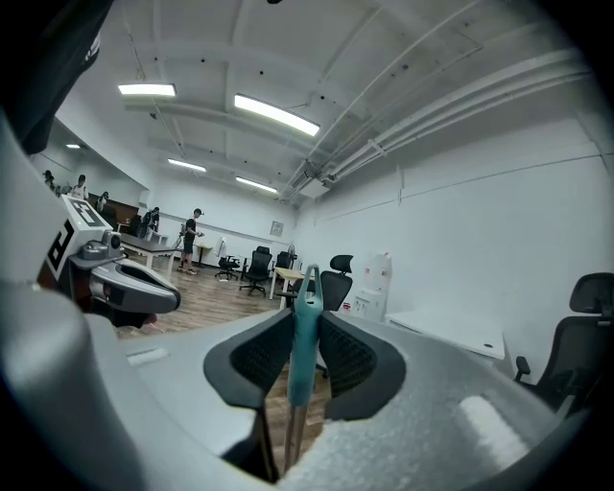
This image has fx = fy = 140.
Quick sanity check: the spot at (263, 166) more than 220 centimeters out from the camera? Yes
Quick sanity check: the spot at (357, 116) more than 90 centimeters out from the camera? Yes
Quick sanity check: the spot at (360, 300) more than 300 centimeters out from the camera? No
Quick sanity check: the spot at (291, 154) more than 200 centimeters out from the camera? Yes
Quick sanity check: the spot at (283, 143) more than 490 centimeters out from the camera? No
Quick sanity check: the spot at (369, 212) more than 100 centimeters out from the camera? Yes
